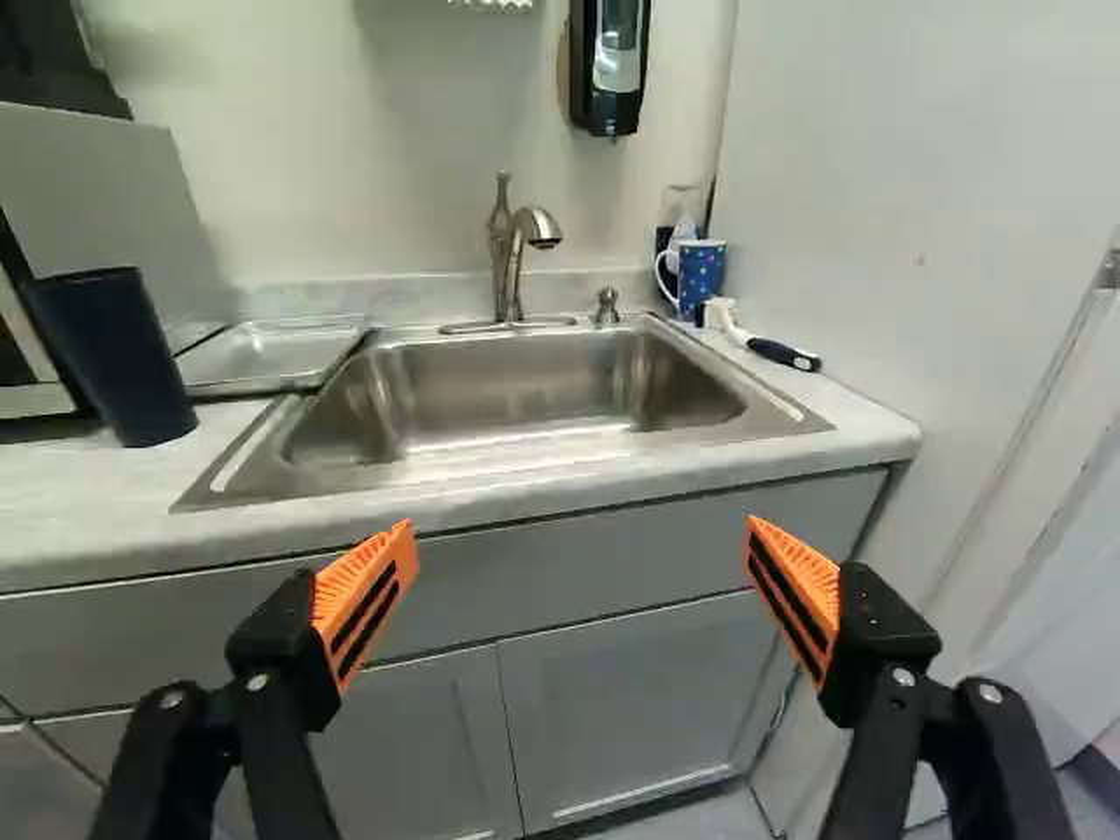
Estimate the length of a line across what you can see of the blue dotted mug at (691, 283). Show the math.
Actual size ~ 13.4 cm
Edges: (691, 240), (691, 319)
Apparent size = 319 - 240 = 79 px
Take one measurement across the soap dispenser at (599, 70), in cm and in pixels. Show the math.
Actual size ~ 11.8 cm
Edges: (571, 70), (646, 70)
Apparent size = 646 - 571 = 75 px
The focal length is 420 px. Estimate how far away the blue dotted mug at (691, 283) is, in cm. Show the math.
Distance = focal length * actual size / apparent size = 420 * 13.4 / 79 = 71.2 cm
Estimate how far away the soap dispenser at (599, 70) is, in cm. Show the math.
Distance = focal length * actual size / apparent size = 420 * 11.8 / 75 = 66.1 cm
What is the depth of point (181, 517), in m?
0.326
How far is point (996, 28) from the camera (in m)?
0.318
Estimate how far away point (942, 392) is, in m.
0.407
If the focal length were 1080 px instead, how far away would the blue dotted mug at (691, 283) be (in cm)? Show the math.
Distance = focal length * actual size / apparent size = 1080 * 13.4 / 79 = 183.2 cm
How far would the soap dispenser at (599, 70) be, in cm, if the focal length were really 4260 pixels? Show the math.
Distance = focal length * actual size / apparent size = 4260 * 11.8 / 75 = 670.2 cm
